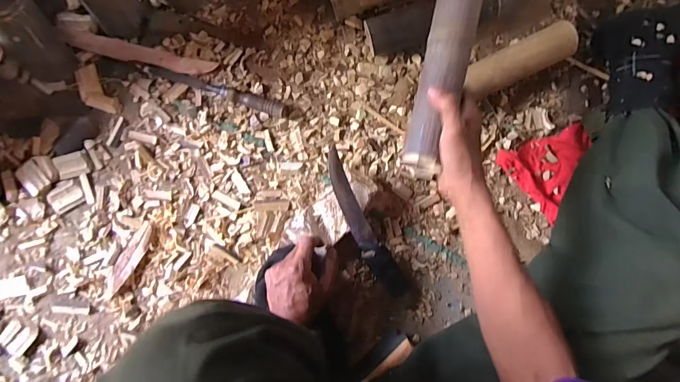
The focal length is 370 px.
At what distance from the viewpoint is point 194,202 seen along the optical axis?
66.0cm

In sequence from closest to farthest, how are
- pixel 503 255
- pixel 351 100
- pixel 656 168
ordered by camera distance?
pixel 503 255, pixel 656 168, pixel 351 100

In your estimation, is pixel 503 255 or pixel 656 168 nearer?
pixel 503 255

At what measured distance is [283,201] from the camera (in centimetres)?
65.3

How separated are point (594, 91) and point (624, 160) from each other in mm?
187

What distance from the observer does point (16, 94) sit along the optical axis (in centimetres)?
67.2

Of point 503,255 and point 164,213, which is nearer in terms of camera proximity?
point 503,255

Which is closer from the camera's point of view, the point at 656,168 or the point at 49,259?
the point at 656,168

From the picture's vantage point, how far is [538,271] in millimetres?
589

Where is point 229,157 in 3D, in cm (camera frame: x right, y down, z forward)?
(-18.7, -5.7, 65.5)

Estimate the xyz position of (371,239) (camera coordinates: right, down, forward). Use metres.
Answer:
(0.054, 0.081, 0.612)

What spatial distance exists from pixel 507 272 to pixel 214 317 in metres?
0.310

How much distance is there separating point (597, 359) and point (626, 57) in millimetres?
459

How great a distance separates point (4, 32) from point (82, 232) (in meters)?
0.312

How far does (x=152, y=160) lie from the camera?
0.660m

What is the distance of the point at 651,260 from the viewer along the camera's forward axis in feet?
1.388

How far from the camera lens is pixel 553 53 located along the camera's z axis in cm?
58.9

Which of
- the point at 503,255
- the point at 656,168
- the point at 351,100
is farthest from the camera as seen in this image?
the point at 351,100

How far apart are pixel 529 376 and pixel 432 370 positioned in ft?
0.543

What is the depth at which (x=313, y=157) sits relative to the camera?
0.655 meters

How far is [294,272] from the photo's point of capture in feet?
1.700

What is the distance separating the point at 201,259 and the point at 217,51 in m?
0.355

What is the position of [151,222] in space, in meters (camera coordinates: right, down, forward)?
(-0.320, 0.056, 0.659)
